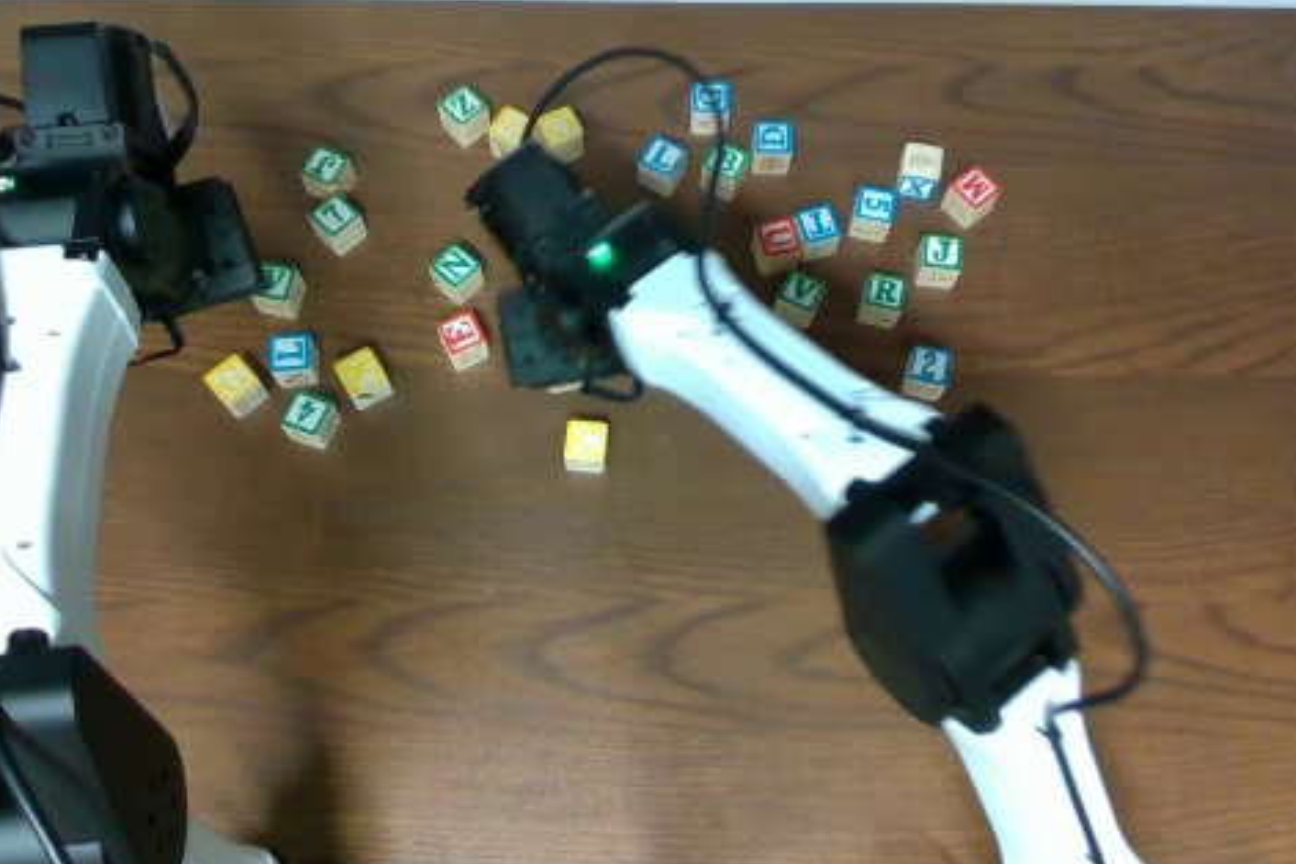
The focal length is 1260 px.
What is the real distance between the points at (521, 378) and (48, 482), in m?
0.402
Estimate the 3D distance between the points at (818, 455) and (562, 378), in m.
0.312
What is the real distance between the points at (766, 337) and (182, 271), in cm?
30.8
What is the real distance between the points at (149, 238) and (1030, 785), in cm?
48.1
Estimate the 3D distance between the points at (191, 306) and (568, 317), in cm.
22.1
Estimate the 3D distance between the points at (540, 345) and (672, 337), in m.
0.229
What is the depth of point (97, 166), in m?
0.533
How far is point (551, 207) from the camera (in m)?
0.713
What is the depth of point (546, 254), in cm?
71.0
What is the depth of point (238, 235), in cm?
71.0
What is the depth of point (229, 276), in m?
0.711
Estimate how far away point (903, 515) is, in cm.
51.7
